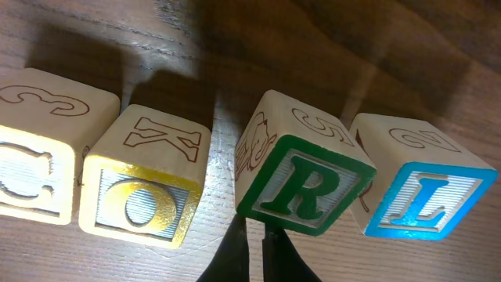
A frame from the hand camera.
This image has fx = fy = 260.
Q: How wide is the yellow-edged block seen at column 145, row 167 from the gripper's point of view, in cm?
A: 2.9 centimetres.
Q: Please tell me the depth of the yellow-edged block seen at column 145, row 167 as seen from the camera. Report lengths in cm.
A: 6.3 centimetres.
